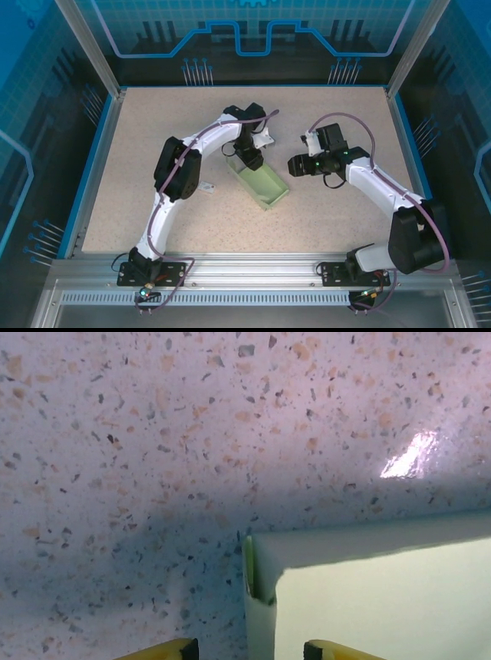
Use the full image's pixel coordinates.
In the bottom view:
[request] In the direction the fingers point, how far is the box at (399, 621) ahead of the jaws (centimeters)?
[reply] Something like 3.3 centimetres.
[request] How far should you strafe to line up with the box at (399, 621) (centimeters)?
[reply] I'd say 5.8 centimetres to the right.
